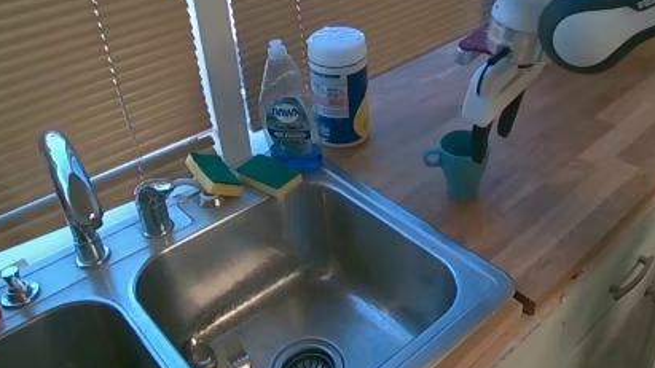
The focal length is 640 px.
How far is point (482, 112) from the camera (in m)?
0.84
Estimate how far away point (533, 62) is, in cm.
85.2
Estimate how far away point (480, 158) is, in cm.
94.2
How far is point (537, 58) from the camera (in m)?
0.85
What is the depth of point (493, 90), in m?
0.83
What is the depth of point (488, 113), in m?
0.85
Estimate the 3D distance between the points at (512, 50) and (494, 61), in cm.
3.2
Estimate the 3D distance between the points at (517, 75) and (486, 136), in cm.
9.6
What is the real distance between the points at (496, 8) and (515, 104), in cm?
18.8
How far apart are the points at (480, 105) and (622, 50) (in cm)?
20.2
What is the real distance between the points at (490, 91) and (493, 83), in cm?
1.1
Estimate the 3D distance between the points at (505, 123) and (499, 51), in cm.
19.0
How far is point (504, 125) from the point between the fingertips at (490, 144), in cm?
4.3
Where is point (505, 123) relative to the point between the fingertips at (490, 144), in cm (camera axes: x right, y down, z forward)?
2.7, -3.1, 1.6
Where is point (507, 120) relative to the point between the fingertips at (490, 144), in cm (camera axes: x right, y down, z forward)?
2.9, -3.6, 1.1
